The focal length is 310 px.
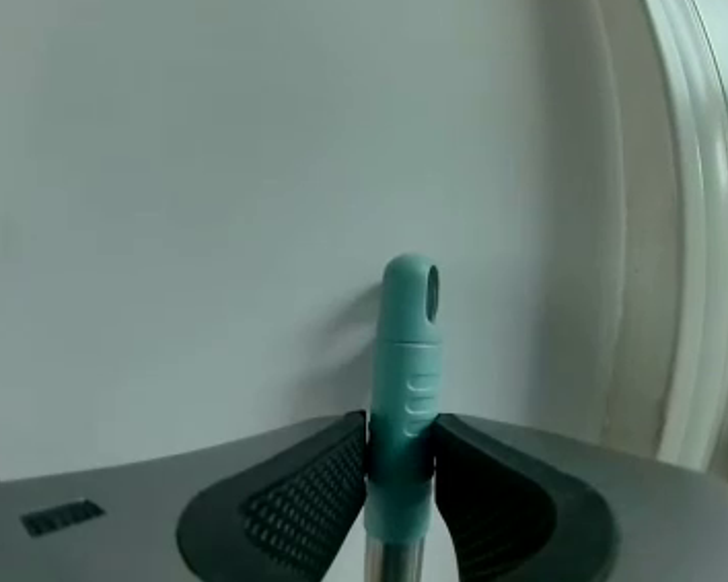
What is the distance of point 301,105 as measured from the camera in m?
0.12

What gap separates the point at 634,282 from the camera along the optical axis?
0.358 ft

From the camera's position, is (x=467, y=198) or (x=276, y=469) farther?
(x=467, y=198)

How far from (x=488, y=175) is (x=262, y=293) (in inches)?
4.16

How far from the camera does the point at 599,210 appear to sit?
0.379 ft

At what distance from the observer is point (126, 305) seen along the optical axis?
0.13 meters

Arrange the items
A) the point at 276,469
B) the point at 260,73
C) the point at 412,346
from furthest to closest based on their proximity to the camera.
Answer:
1. the point at 260,73
2. the point at 412,346
3. the point at 276,469

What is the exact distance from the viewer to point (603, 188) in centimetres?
11.5

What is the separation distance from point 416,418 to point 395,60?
14.7 cm

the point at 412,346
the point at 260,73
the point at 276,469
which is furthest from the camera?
the point at 260,73

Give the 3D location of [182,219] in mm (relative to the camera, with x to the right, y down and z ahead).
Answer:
(-80, -30, 125)

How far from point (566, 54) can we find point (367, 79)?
105mm

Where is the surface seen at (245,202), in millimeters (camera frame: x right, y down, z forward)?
(-50, -36, 123)

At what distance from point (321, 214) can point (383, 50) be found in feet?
0.27

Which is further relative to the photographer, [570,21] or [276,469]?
[570,21]

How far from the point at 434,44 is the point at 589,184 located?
0.321 feet

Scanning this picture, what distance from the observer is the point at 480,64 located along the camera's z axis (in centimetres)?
11.5

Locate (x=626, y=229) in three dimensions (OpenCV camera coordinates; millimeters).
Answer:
(120, -26, 112)

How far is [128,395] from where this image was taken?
0.13 metres

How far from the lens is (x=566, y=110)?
4.48 inches

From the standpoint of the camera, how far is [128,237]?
0.13 metres

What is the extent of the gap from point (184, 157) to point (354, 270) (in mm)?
92
